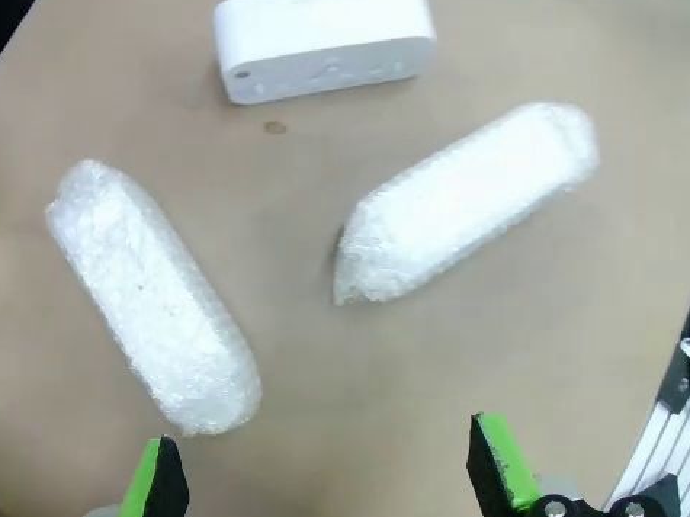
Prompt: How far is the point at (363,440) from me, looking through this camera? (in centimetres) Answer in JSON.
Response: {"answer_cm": 34.3}

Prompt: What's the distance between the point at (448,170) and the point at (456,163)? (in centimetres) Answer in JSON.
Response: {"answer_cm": 0.7}

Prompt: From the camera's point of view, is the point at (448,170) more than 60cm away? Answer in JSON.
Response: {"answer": false}

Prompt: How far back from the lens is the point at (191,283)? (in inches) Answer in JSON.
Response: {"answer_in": 10.9}

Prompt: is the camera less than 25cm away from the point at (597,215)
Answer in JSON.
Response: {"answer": false}

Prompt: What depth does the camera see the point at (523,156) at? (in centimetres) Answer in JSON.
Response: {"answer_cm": 28.8}

